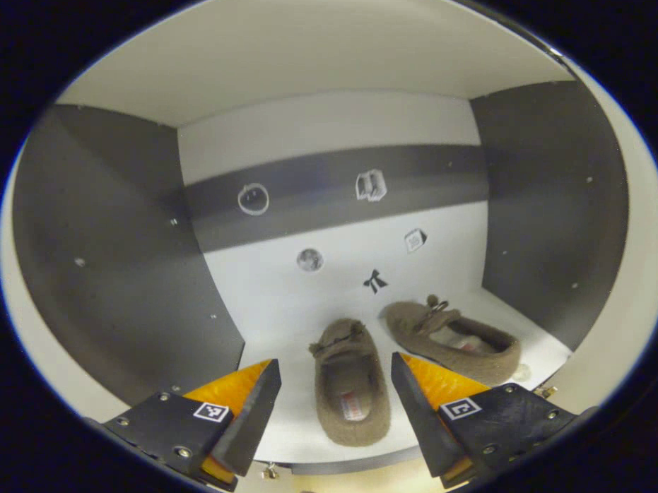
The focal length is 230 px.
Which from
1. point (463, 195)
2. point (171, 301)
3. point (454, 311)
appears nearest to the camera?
point (171, 301)

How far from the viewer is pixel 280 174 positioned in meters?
0.31

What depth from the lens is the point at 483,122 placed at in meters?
0.28

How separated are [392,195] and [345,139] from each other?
12.3 cm

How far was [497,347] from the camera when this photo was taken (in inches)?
7.33

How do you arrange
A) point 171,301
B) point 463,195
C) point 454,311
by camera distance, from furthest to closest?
1. point 463,195
2. point 454,311
3. point 171,301

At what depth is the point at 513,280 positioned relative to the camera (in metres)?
0.31

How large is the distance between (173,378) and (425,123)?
51.1cm

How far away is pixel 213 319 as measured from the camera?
269 mm

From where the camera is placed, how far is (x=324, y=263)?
0.36 meters

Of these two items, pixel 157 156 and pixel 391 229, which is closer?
pixel 157 156

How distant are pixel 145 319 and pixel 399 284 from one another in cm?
38.4

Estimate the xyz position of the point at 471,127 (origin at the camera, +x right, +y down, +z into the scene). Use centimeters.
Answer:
(27.2, -25.8, 30.8)

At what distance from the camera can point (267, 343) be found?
0.35 metres

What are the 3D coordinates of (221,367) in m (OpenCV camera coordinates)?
(-0.141, 0.181, 0.232)

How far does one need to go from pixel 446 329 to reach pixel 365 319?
181 mm

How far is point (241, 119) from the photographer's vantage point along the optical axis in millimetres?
276

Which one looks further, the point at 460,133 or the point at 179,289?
the point at 460,133

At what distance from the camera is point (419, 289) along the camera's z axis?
40.0 cm

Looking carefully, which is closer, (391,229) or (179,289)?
(179,289)

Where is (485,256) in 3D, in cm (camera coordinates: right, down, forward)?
(33.3, 2.4, 39.8)

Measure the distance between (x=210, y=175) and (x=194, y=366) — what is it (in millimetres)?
297

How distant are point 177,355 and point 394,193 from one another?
0.38 metres
